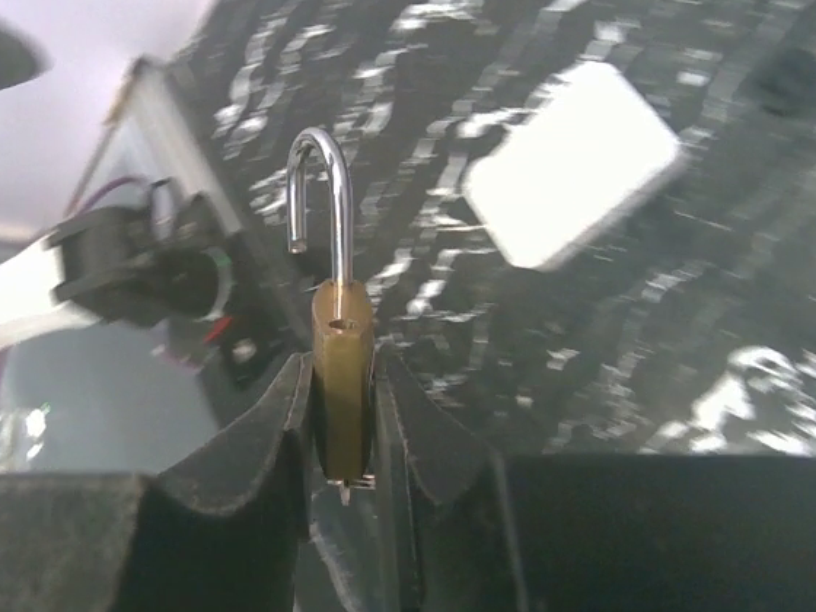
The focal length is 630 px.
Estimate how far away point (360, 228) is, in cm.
47.6
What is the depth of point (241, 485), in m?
0.07
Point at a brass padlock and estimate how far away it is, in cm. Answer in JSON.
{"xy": [341, 351], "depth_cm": 12.4}
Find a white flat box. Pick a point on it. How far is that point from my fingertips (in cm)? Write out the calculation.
Where the fingertips would meet: at (321, 361), depth ~ 14.9 cm
White flat box: at (573, 165), depth ~ 34.3 cm
Forward = object depth - fingertip depth = 34.3 - 14.9 = 19.4 cm
Right of the fingertips ~ 12.7 cm
Down from the fingertips ~ -8.3 cm
Total distance = sqrt(forward**2 + right**2 + down**2) = sqrt(19.4**2 + 12.7**2 + (-8.3)**2) = 24.6 cm
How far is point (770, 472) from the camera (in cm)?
3.4
